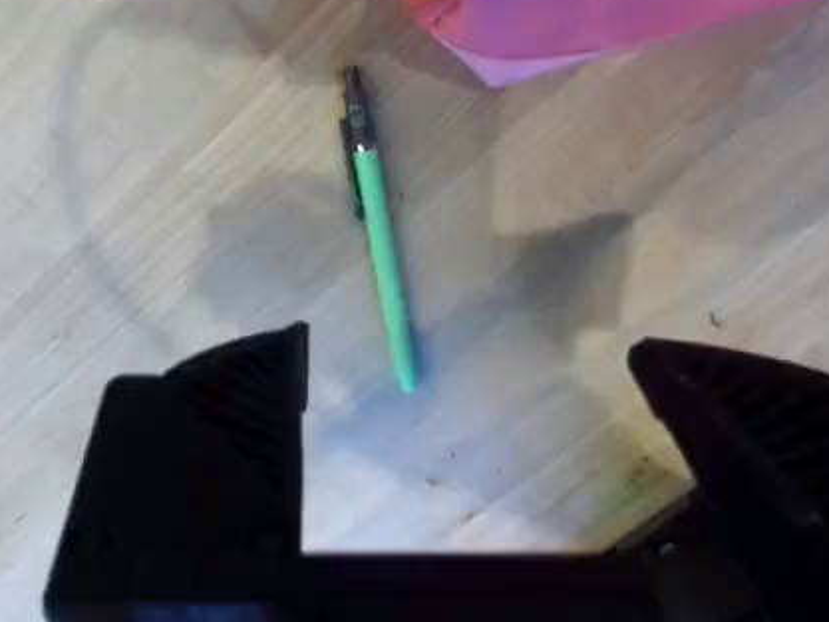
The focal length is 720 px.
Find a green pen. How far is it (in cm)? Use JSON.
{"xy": [378, 245], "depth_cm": 31.3}
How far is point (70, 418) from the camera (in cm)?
34.8
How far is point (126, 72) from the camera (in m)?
0.302
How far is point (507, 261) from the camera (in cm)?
32.3
